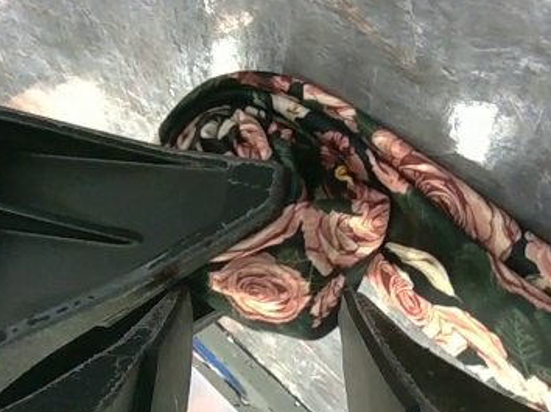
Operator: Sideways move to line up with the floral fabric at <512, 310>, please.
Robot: 53 mm to the right
